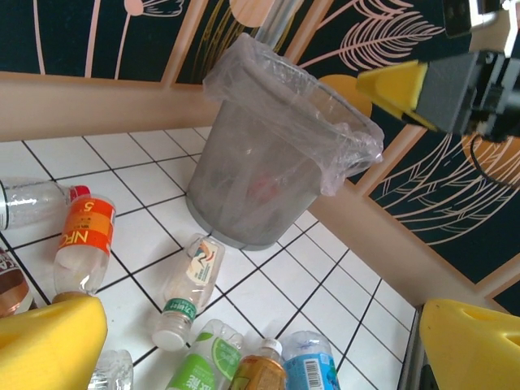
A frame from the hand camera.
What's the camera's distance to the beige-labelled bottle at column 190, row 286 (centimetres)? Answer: Maybe 40.8 cm.
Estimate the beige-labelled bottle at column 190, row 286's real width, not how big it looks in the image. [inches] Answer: Around 2.3 in, I'd say.
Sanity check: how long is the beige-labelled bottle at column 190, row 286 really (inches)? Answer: Approximately 6.3 in.
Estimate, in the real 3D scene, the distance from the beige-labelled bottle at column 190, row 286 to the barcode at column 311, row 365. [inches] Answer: Just about 7.1 in.
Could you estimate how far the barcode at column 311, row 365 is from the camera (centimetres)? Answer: Maybe 39.6 cm.
